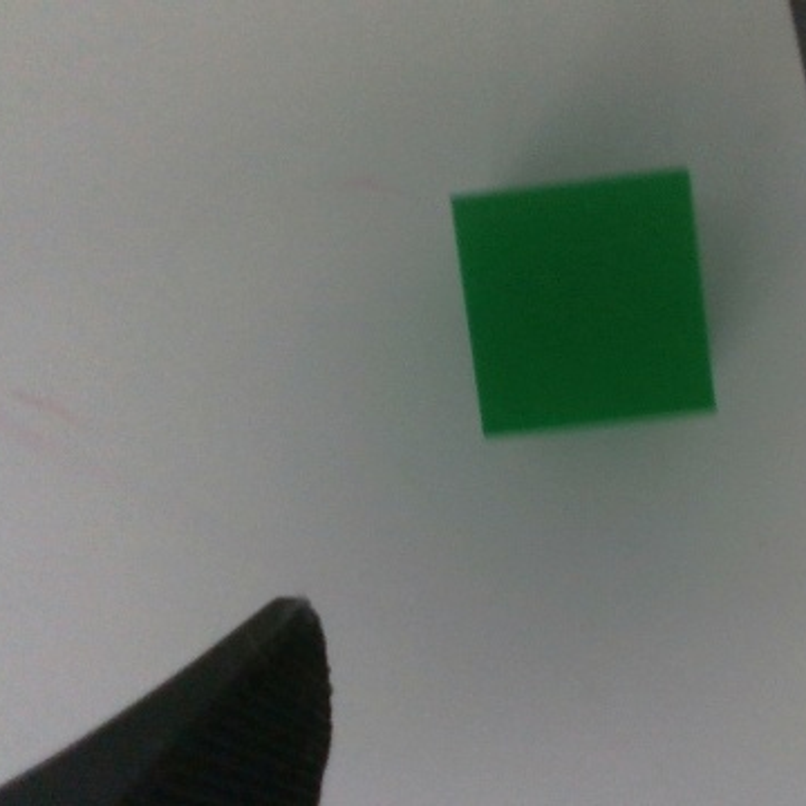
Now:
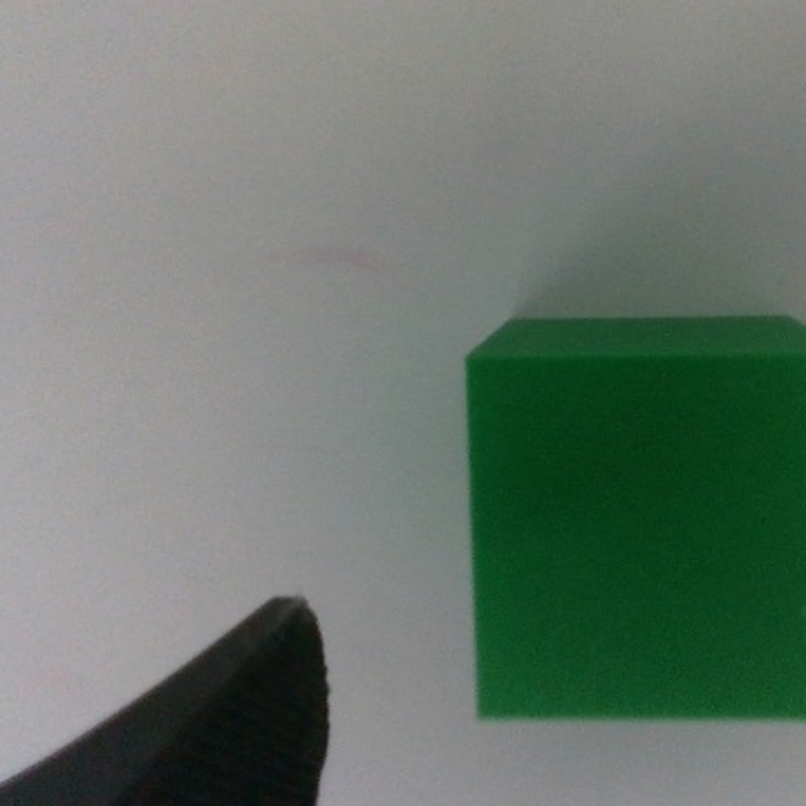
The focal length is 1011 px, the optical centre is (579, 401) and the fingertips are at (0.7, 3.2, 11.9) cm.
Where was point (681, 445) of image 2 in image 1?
[595, 249]
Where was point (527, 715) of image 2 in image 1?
[517, 429]
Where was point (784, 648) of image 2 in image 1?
[672, 367]
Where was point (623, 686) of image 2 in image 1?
[575, 403]
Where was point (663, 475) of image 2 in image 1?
[586, 268]
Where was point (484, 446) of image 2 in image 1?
[475, 263]
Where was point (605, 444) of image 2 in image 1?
[548, 252]
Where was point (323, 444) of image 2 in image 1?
[364, 321]
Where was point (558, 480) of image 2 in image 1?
[521, 277]
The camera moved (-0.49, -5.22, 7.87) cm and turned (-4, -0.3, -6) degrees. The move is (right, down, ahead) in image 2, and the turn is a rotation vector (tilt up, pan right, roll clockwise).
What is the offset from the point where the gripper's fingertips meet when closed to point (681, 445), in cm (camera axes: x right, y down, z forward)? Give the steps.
Same point in image 1: (595, 249)
Lens distortion: small
Corrected for the turn = (595, 249) rotated by (4, 0.3, 6) degrees = (620, 179)
Disparity in y = 179 - 445 = -266 px
Pixels from centre = 179 - 401 = -222 px
Depth = (focal length * move down - pixels from centre * move ahead) / disparity = (1011 * (-5.22) - (-222) * 7.87) / (-266) = (-5277.42 - (-1747.14)) / (-266) = -3530.28 / (-266) = 13.3 cm
Right of the camera = (x - centre x) * depth / focal length = (681 - 579) * 13.3 / 1011 = 1.3 cm
Down from the camera = (y - centre y) * depth / focal length = (445 - 401) * 13.3 / 1011 = 0.6 cm
From the fingertips = (right, down, depth) - fingertips = (1.3, 0.6, 13.3) - (0.7, 3.2, 11.9) = (0.6, -2.6, 1.4) cm
Between the fingers? no
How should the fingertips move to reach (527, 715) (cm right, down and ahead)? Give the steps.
Same point in image 1: (517, 429)
Lens distortion: small
Corrected for the turn = (517, 429) rotated by (4, 0.3, 6) degrees = (523, 352)
Disparity in y = 352 - 715 = -363 px
Pixels from centre = 352 - 401 = -49 px
Depth = (focal length * move down - pixels from centre * move ahead) / disparity = (1011 * (-5.22) - (-49) * 7.87) / (-363) = (-5277.42 - (-385.63)) / (-363) = -4891.79 / (-363) = 13.5 cm
Right of the camera = (x - centre x) * depth / focal length = (527 - 579) * 13.5 / 1011 = -0.7 cm
Down from the camera = (y - centre y) * depth / focal length = (715 - 401) * 13.5 / 1011 = 4.2 cm
From the fingertips = (right, down, depth) - fingertips = (-0.7, 4.2, 13.5) - (0.7, 3.2, 11.9) = (-1.4, 1.0, 1.6) cm
Between the fingers? maybe
